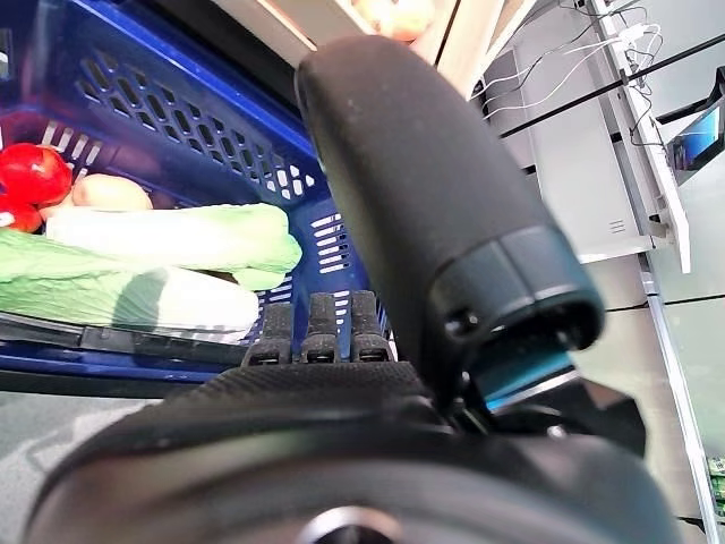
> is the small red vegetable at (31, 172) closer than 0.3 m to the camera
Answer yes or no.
no
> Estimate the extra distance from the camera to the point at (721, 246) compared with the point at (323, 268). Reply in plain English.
Close to 0.830 m.
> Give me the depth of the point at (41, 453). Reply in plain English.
0.438 m, roughly.
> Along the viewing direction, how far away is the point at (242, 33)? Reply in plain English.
It's about 0.342 m away.
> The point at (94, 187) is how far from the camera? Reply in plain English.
The camera is 0.437 m from the point at (94, 187).
